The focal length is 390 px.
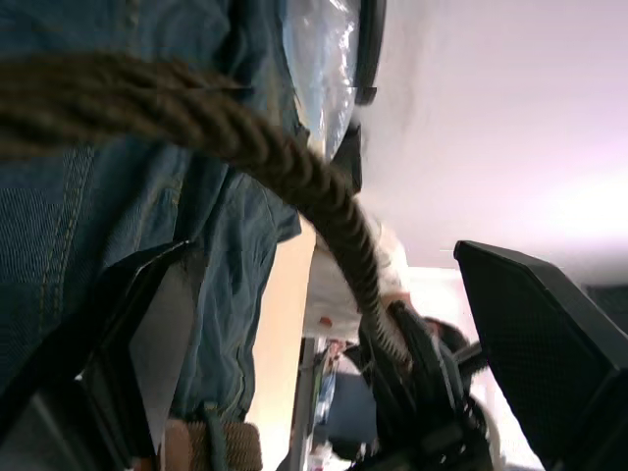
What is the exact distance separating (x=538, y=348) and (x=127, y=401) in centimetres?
7.2

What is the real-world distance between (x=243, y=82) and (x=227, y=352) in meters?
0.198

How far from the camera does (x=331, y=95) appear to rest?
47.7cm

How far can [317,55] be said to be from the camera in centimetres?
42.2

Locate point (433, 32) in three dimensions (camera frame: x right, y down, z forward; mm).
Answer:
(228, -379, 716)

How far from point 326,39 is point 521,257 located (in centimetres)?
40.7

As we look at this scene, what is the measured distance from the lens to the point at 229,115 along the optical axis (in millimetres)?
64

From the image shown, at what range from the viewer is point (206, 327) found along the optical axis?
259 mm

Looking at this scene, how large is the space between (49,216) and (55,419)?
117 millimetres

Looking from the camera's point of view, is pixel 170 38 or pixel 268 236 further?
pixel 268 236

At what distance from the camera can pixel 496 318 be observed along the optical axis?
84mm

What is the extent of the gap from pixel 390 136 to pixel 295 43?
0.702m

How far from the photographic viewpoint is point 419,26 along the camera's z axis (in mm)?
706

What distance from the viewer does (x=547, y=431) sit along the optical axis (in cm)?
6.8

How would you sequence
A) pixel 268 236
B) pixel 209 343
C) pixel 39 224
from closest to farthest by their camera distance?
pixel 39 224
pixel 209 343
pixel 268 236

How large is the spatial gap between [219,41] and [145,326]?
0.785ft

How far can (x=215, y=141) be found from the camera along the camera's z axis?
65mm

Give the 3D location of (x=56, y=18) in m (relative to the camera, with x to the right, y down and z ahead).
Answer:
(-0.095, -0.081, 0.143)

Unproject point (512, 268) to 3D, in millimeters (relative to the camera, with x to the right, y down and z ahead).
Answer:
(41, 7, 78)

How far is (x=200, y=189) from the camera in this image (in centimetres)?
23.5

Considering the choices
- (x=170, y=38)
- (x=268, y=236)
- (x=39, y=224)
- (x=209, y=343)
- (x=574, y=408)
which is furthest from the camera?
(x=268, y=236)

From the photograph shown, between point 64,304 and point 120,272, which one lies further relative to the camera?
point 64,304

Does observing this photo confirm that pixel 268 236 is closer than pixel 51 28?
No
